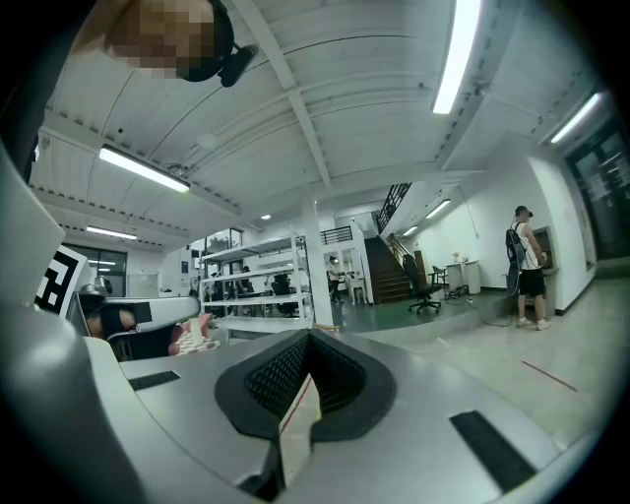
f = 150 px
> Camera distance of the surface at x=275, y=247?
Somewhere near 2.348 meters.
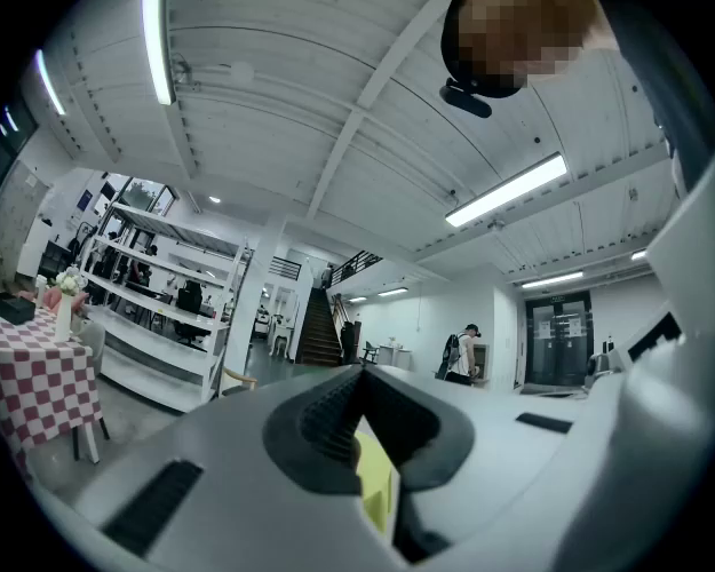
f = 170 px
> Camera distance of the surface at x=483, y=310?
Somewhere near 2.737 meters.
